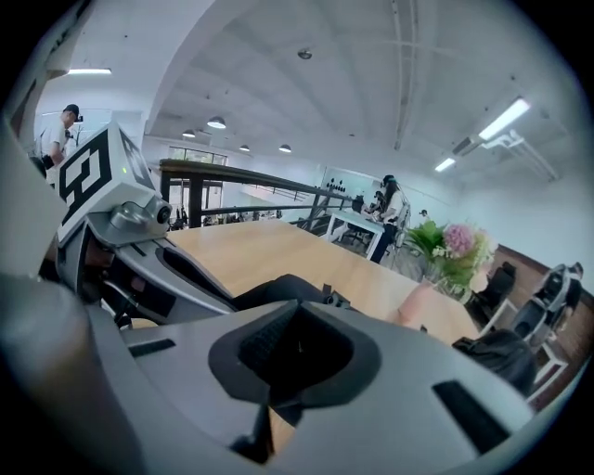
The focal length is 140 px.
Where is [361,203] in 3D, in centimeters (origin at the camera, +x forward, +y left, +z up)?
(321.0, -152.9, 71.8)

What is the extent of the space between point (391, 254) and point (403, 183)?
2966 millimetres

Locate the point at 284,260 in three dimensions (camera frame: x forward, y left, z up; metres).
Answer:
(0.474, 0.049, -0.094)

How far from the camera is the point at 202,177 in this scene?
1.852 ft

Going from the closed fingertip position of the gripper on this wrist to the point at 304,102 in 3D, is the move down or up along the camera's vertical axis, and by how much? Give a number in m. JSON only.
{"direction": "up", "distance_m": 4.062}

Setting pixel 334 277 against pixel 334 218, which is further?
pixel 334 218

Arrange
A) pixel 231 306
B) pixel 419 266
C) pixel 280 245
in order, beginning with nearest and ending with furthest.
pixel 231 306 < pixel 280 245 < pixel 419 266

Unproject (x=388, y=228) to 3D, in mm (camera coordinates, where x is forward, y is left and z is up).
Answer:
(1867, -1326, 64)

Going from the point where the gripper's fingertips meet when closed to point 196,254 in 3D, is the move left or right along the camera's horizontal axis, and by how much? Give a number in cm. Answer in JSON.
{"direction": "left", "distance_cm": 30.4}

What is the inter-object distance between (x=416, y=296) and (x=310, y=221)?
1.56 meters

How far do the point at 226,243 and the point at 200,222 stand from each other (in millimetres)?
317

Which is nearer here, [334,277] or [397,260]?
[334,277]

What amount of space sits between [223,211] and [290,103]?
192.05 inches

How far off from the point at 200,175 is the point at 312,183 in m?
6.18

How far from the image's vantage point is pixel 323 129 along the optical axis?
191.28 inches

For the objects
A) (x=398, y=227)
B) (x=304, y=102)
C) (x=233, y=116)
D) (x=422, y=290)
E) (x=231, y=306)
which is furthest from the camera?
(x=233, y=116)

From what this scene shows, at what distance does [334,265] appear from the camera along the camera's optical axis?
524 mm

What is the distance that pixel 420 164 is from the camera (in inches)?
150.27

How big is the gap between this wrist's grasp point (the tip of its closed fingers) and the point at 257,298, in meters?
0.04

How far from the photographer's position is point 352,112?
3.31m

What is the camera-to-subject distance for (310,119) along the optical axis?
4.30 m

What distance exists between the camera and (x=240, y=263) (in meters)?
0.39

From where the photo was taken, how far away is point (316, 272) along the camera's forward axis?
0.45m

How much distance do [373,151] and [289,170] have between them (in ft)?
12.40

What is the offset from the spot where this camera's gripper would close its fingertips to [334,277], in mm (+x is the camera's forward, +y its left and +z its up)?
(340, -126, -97)

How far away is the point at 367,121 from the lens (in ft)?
11.48

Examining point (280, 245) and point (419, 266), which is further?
point (419, 266)
